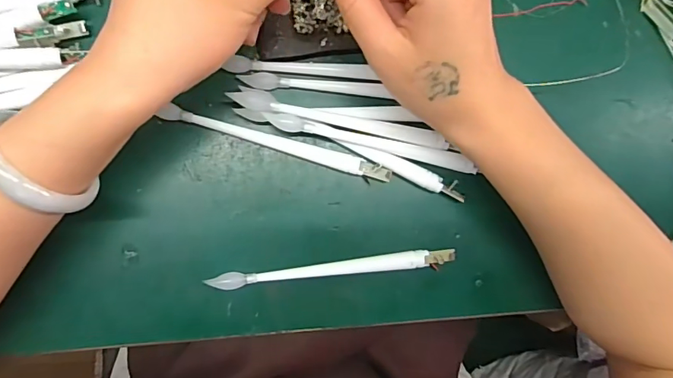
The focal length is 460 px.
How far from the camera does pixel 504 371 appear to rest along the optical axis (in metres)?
1.13

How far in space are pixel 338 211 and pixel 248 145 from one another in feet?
0.24

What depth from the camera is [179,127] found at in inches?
11.54

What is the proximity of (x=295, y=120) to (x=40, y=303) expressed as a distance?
19.2cm

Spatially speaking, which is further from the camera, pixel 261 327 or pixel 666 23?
pixel 666 23

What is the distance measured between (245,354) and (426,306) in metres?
0.18

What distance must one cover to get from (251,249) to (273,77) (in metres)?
0.11

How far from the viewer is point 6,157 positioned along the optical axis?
20.6 centimetres

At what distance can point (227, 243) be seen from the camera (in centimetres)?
29.7

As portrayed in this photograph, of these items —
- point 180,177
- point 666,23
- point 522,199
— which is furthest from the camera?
point 666,23

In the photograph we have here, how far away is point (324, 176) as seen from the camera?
12.07 inches

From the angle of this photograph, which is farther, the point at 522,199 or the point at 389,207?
the point at 389,207

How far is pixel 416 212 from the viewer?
1.022 ft

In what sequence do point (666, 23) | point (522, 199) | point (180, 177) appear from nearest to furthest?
point (522, 199) < point (180, 177) < point (666, 23)

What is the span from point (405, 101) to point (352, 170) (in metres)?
0.07

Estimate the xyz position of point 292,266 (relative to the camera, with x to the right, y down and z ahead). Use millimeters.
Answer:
(-29, 51, 303)

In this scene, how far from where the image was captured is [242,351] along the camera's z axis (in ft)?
1.34

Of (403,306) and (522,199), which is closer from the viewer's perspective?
(522,199)

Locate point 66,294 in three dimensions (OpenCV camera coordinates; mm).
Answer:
(-168, 66, 286)

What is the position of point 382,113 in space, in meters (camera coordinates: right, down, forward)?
(0.029, -0.048, 0.291)

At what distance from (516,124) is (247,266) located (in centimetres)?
18.3

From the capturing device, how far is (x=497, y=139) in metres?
0.25

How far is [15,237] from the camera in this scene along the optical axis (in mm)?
242
